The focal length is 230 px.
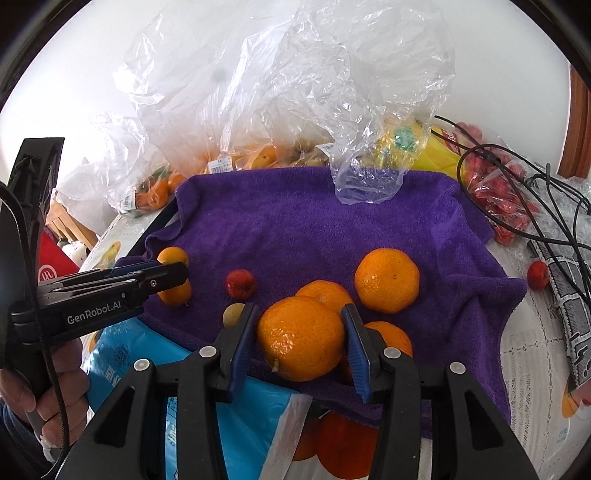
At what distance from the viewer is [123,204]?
298 millimetres

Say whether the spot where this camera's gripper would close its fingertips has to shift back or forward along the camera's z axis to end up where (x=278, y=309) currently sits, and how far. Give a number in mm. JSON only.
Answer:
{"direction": "back", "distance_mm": 28}

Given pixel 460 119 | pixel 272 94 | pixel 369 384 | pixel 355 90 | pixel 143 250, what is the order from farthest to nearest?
pixel 460 119 → pixel 143 250 → pixel 272 94 → pixel 355 90 → pixel 369 384

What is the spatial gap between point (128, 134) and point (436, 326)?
372mm

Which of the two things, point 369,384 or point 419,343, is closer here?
point 369,384

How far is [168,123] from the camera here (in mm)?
187

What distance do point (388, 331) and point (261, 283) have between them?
0.368 feet

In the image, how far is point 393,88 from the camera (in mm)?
131

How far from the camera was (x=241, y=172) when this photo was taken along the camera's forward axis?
0.876ft

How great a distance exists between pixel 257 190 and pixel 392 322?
21.3 cm

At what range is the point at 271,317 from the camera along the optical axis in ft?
0.32

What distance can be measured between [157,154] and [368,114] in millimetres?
248

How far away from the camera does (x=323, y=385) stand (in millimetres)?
98

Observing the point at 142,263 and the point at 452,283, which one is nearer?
the point at 452,283

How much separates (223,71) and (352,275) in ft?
0.76

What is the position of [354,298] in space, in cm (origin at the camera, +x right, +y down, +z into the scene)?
(3.9, 3.4, 16.0)

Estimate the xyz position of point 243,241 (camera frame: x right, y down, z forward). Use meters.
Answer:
(-0.057, -0.010, 0.227)

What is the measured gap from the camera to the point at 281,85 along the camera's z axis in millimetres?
177

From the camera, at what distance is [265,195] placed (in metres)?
0.27

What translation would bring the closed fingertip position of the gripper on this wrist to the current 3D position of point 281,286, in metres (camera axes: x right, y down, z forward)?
(-0.016, -0.008, 0.053)

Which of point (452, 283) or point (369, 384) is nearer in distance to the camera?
point (369, 384)

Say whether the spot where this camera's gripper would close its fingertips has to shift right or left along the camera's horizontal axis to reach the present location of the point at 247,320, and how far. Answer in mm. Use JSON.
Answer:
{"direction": "left", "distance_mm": 24}

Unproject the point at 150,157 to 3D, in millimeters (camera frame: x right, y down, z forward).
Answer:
(-181, -114, 214)

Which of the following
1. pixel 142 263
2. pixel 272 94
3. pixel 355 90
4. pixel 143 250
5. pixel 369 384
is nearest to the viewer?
pixel 369 384

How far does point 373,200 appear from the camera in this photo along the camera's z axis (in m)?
0.18

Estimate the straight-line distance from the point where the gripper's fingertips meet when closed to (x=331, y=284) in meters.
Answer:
0.03
